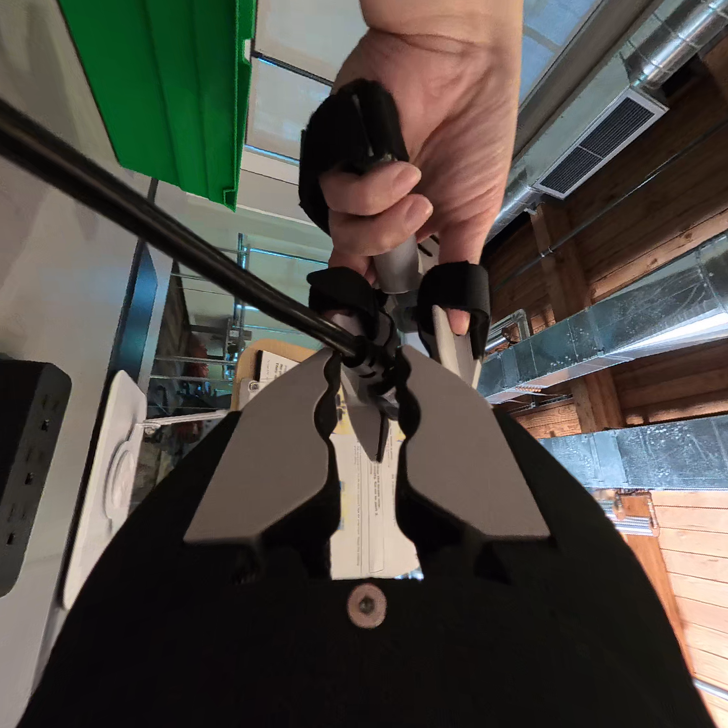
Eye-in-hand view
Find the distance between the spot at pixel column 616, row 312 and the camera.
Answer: about 1831 millimetres
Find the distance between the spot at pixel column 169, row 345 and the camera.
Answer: about 4288 millimetres
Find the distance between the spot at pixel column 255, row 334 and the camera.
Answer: about 5009 millimetres
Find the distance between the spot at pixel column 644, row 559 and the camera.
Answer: about 2028 millimetres
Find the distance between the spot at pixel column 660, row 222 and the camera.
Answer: about 2289 millimetres
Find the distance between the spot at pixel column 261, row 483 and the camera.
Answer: about 74 millimetres
